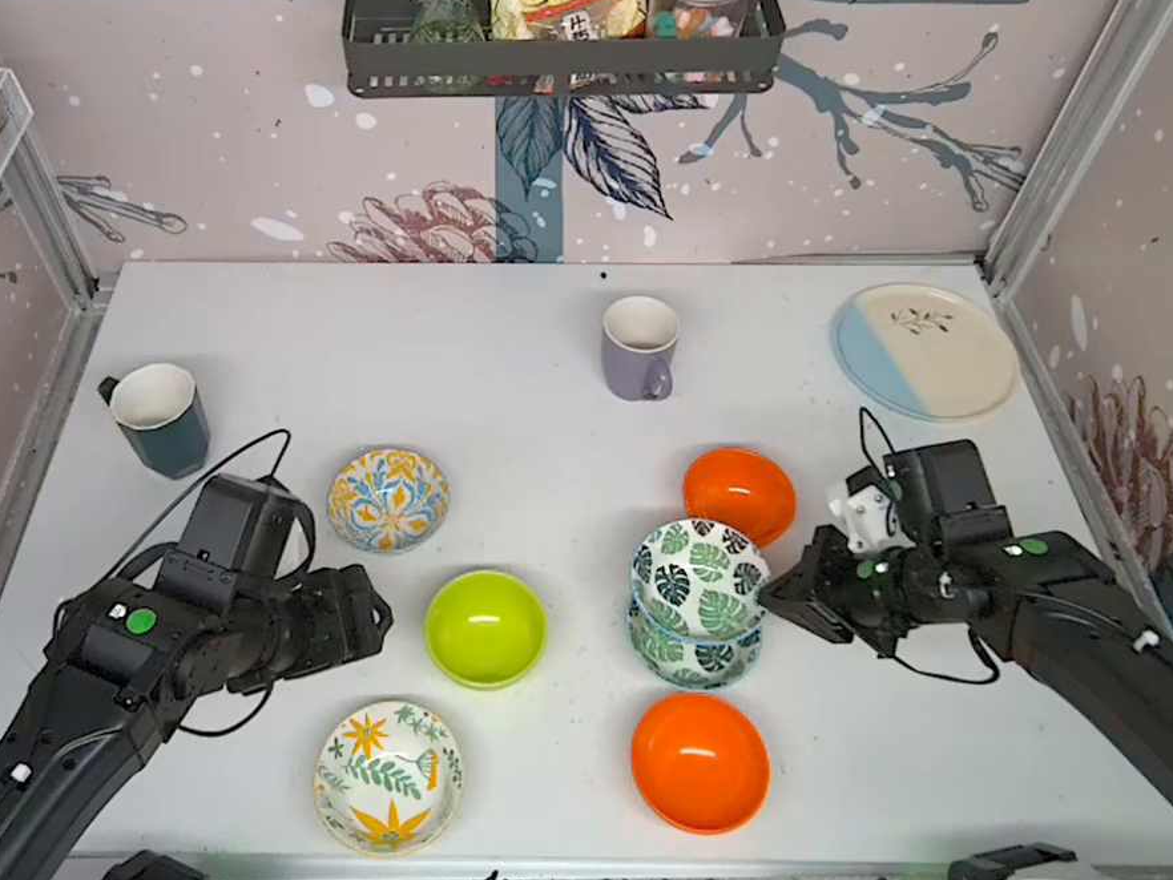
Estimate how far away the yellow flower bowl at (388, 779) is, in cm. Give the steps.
Opposite edges: (323, 746), (454, 812)
True size ≈ 12.1 cm
Size in the image = √((454 − 323)² + (812 − 746)²) = 147 px
Focal length ≈ 970 px
Distance from the camera = focal length × true size ÷ size in the image = 970 × 12.1 ÷ 147 = 79.8 cm
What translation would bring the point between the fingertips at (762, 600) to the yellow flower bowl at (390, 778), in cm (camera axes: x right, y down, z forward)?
-32.1, 15.1, -0.7
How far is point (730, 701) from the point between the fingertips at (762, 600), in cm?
10.1
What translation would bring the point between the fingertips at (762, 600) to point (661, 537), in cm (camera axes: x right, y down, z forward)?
-8.0, -4.6, 4.4
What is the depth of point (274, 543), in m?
0.61
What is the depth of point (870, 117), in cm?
115.1
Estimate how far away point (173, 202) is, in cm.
120.0
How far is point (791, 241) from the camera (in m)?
1.27
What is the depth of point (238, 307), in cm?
120.4
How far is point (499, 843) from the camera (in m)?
0.81
